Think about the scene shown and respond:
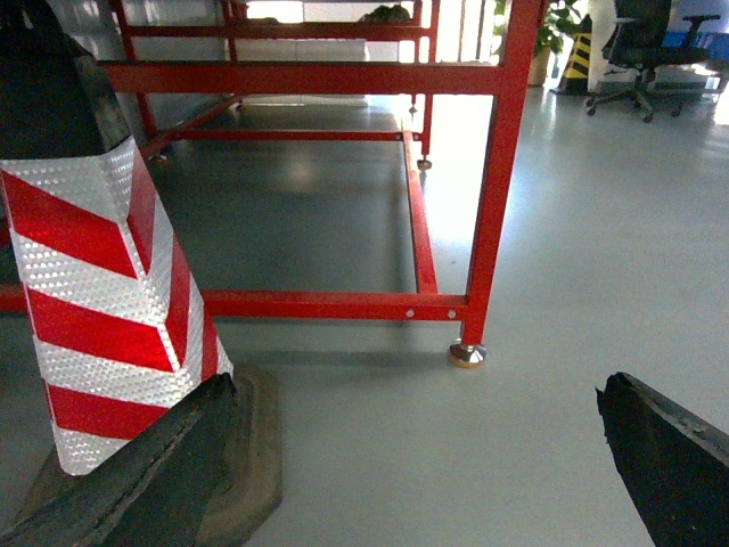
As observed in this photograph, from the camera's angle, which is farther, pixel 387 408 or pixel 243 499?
pixel 387 408

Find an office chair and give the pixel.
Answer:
[644,51]

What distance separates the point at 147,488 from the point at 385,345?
3.146 feet

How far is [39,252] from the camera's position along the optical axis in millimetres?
492

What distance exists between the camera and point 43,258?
0.494 meters

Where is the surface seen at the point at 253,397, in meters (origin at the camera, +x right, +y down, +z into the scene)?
(-0.218, 0.210, 0.844)

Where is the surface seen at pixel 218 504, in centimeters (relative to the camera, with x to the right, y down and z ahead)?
(-22.2, 32.0, 65.9)

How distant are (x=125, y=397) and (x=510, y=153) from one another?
0.653 meters

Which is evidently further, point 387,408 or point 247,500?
point 387,408

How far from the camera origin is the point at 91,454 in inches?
23.47

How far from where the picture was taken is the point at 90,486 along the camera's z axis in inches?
2.59

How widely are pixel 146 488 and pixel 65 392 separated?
615 mm

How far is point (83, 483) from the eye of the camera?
6.6cm

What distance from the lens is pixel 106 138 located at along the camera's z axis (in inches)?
18.64

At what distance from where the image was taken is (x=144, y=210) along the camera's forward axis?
54.9cm

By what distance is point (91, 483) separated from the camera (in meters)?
0.066

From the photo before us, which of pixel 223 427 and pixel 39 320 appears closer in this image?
pixel 223 427

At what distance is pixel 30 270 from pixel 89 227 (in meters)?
0.087
